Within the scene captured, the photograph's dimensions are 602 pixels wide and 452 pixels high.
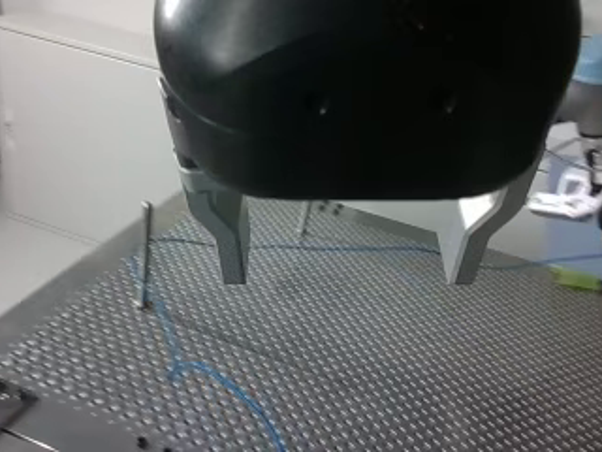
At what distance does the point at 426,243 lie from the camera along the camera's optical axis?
1.062 m

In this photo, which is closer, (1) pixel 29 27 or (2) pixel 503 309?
(2) pixel 503 309

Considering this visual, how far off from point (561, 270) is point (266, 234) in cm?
53.6

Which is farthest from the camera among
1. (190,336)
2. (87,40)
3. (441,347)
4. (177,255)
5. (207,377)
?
(87,40)

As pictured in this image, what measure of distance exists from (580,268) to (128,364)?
0.840m

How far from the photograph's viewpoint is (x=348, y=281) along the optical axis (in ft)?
2.964

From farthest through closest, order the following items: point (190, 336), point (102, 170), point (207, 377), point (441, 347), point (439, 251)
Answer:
point (102, 170) > point (439, 251) > point (441, 347) > point (190, 336) > point (207, 377)

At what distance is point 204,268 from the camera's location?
0.871 meters

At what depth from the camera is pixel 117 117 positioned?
1.783m

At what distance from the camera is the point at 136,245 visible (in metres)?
0.892

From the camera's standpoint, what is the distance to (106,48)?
172.5cm

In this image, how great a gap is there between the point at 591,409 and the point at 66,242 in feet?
5.878

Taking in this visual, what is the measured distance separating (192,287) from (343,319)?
8.75 inches

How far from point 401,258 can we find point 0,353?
24.68 inches

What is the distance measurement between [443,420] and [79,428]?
1.334 feet

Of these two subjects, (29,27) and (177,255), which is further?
(29,27)

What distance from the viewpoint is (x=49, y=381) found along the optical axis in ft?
2.066

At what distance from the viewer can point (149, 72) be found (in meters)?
1.679

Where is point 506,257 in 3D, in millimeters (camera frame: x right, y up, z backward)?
(385, -58, -1066)

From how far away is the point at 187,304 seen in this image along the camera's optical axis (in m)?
0.788

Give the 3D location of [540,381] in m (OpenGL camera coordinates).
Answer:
(0.326, -0.211, -0.770)

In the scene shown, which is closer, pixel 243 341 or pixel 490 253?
pixel 243 341

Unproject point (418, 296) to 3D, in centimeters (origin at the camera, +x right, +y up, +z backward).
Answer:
(18.6, -11.2, -90.1)
